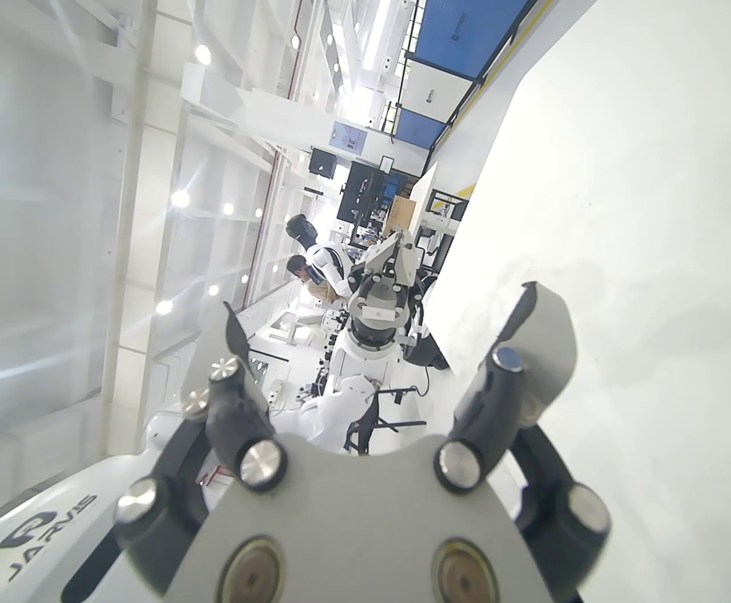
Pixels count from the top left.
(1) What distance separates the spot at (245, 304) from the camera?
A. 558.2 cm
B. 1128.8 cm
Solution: A. 558.2 cm
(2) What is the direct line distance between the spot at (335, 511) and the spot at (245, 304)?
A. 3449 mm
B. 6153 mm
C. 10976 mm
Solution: B. 6153 mm
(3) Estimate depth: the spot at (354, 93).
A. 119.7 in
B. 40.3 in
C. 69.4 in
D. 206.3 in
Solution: D. 206.3 in
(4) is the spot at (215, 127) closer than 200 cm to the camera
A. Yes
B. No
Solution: B. No
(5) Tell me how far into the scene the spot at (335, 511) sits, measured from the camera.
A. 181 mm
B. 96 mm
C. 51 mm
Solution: C. 51 mm
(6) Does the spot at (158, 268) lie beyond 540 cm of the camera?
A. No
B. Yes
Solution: A. No
